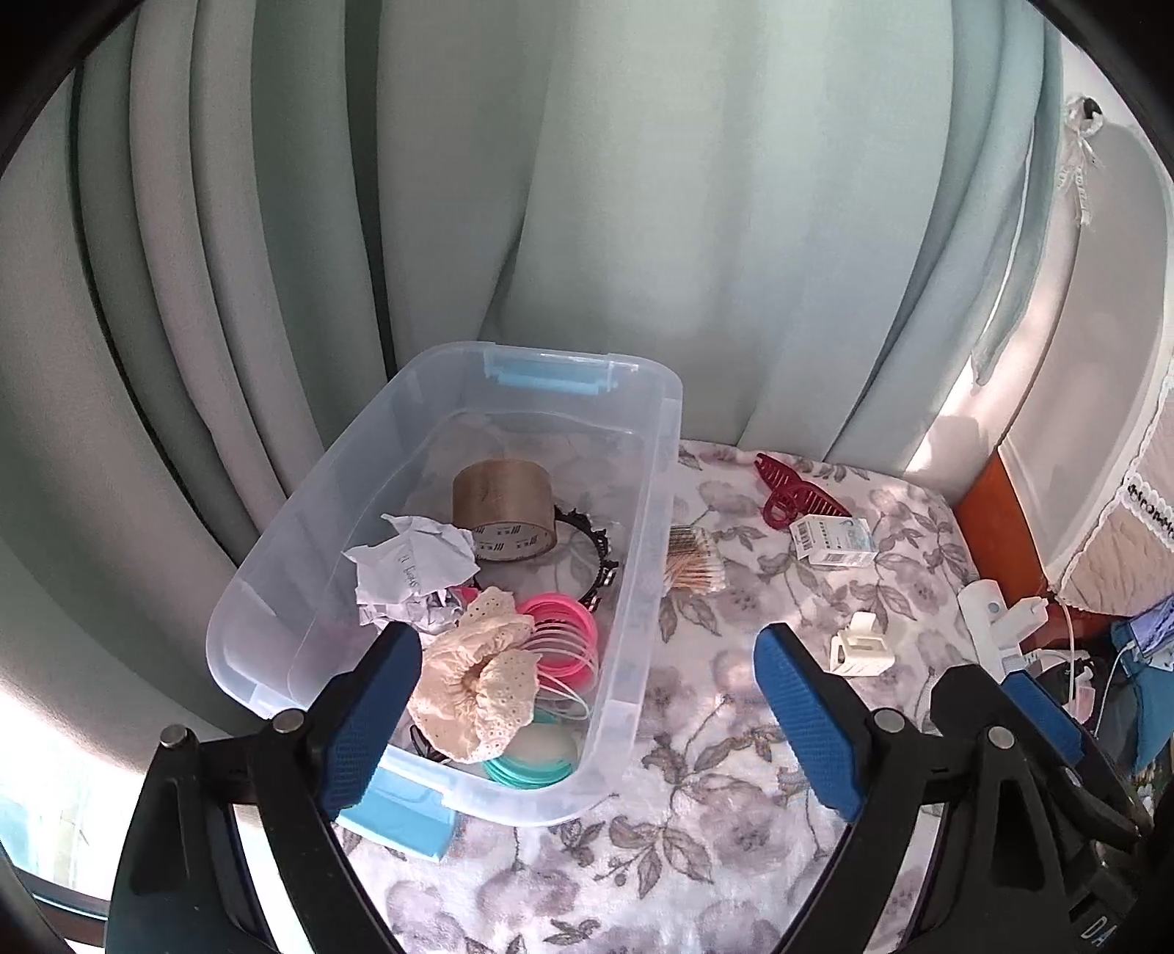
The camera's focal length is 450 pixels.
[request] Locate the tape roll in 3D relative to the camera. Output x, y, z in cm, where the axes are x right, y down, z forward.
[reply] (-6.3, 0.7, 34.2)
